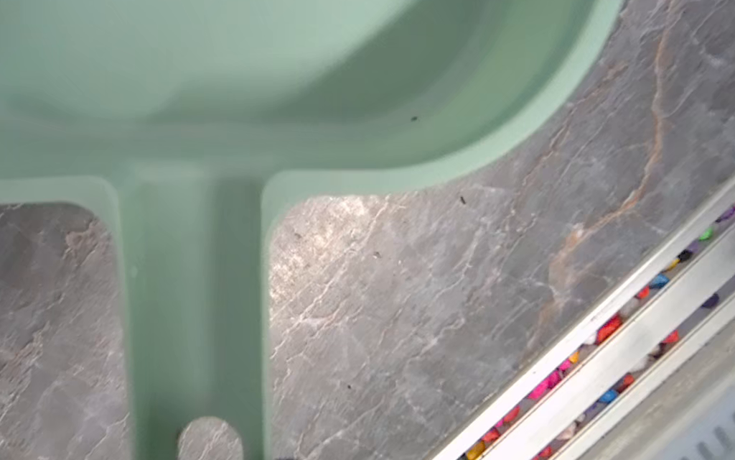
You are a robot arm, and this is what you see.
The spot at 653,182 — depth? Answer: 234 millimeters
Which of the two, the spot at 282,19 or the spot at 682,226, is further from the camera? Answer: the spot at 682,226
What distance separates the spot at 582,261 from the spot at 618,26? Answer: 88 millimeters
